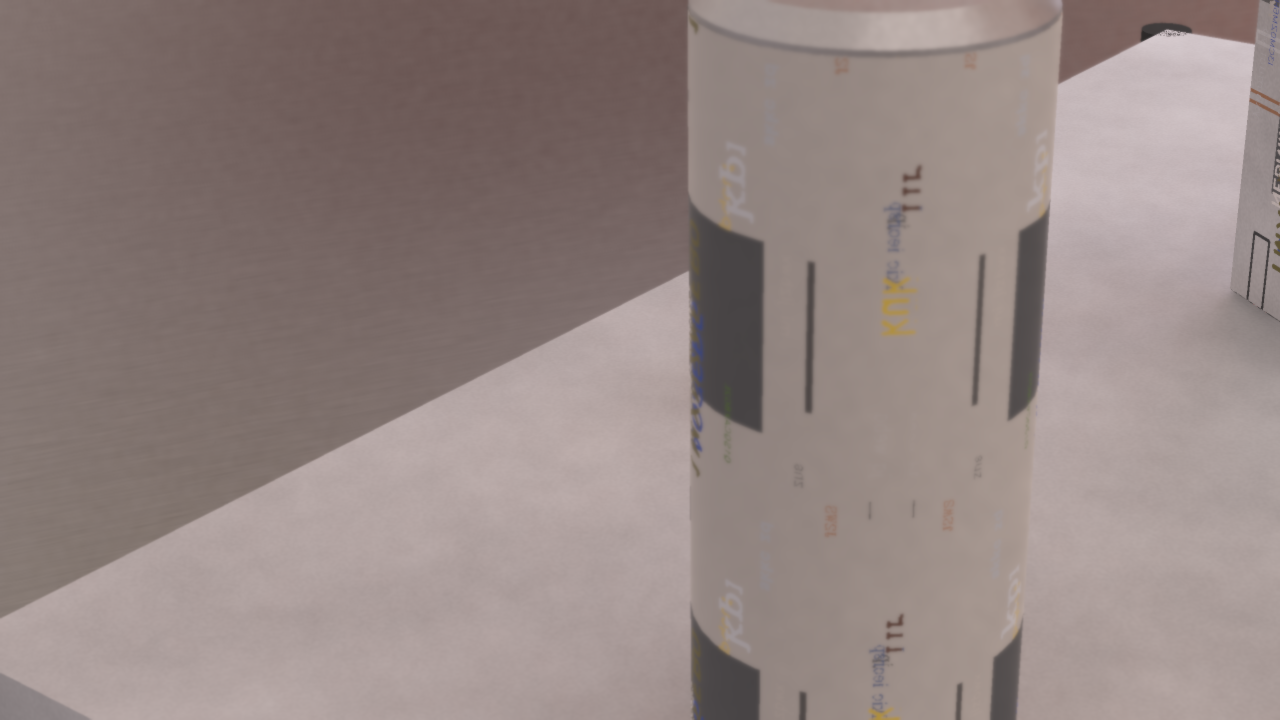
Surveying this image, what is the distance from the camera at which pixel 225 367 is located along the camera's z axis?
1821 mm

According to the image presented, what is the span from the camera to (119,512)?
5.227 ft

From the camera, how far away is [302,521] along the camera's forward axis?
1.483 feet

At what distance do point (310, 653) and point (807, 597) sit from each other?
0.11 m

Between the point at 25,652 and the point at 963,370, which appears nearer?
the point at 963,370

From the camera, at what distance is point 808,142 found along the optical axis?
0.30 meters

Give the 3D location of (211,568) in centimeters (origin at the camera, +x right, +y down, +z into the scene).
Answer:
(-8.3, 4.1, 43.5)

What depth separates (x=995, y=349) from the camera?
1.046 ft

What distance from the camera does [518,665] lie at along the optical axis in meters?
0.40

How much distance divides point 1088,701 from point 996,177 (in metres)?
0.12

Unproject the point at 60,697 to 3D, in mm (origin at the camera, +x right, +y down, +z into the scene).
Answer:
(-102, 59, 393)

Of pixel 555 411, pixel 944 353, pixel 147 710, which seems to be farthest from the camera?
pixel 555 411

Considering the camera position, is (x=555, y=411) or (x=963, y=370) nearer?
(x=963, y=370)

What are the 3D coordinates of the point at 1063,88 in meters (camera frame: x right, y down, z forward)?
(0.135, -0.086, 0.710)

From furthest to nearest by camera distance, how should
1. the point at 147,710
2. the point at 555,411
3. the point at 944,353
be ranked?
1. the point at 555,411
2. the point at 147,710
3. the point at 944,353

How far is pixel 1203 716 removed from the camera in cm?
38.3

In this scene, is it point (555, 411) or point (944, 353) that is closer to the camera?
point (944, 353)

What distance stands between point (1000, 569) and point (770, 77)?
8.6cm

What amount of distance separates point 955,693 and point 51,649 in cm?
17.0

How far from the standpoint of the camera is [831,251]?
1.009ft

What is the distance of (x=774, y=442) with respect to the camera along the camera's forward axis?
32.3cm

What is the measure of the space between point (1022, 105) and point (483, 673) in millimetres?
153

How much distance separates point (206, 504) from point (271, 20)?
1.30m
